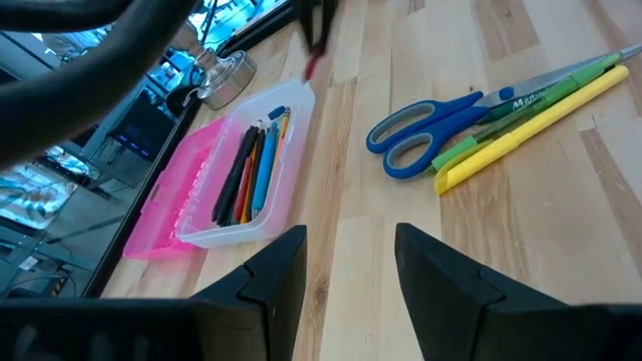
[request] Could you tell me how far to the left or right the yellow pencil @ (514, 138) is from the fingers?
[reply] right by 5 inches
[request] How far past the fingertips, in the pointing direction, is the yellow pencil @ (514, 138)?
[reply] 5 inches
